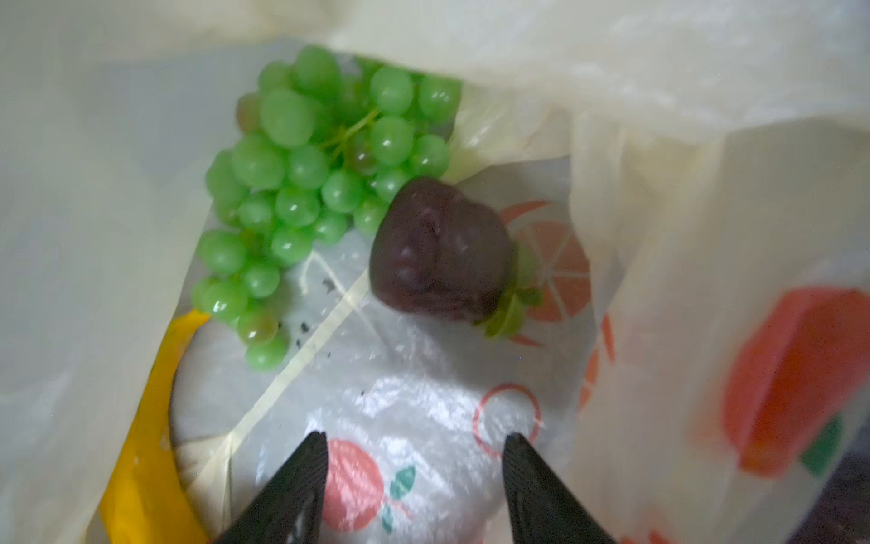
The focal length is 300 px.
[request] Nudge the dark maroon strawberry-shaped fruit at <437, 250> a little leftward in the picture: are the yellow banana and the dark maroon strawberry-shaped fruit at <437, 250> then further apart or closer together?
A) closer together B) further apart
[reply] A
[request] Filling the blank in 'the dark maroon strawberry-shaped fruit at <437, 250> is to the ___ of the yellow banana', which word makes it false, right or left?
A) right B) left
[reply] B
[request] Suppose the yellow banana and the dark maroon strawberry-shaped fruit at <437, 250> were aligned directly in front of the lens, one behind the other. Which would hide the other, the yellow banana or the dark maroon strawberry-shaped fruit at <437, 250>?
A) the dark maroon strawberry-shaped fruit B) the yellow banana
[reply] A
